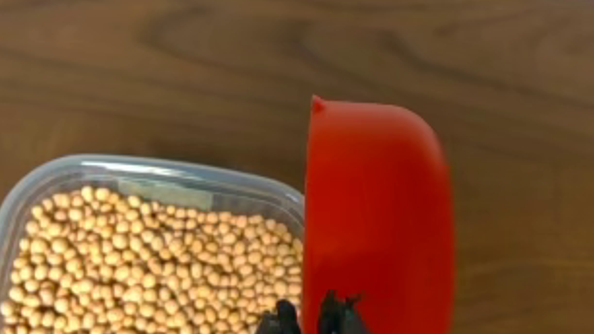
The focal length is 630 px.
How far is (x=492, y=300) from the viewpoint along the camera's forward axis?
1.293 ft

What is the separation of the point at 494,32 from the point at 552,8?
0.206 feet

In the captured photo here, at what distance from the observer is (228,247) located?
0.324 meters

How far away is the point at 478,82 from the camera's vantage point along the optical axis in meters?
0.459

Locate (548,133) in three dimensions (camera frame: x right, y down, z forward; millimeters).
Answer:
(181, -25, 453)

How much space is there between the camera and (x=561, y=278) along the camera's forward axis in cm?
40.9

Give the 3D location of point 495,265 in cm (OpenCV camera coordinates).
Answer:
(12.6, 6.2, 40.4)

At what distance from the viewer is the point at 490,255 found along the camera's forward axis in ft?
1.330

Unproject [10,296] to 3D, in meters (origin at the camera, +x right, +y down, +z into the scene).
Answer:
(-0.129, 0.058, 0.285)

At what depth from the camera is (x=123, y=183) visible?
0.315 metres

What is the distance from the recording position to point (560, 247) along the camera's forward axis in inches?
16.44

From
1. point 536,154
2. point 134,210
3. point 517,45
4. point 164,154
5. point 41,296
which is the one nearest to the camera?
point 41,296

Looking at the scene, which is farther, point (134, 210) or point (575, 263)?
point (575, 263)

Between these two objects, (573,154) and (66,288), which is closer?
(66,288)

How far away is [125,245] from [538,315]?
0.838 feet

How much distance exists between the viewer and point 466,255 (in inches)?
15.86

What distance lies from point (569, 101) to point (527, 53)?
0.048 m

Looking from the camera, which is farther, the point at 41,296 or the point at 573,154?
the point at 573,154

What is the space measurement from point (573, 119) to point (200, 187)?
293 millimetres

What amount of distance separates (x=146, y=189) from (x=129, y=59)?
130 millimetres

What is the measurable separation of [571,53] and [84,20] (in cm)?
36.4

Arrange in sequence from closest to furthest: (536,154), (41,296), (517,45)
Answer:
(41,296) → (536,154) → (517,45)

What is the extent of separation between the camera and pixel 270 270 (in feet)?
1.066
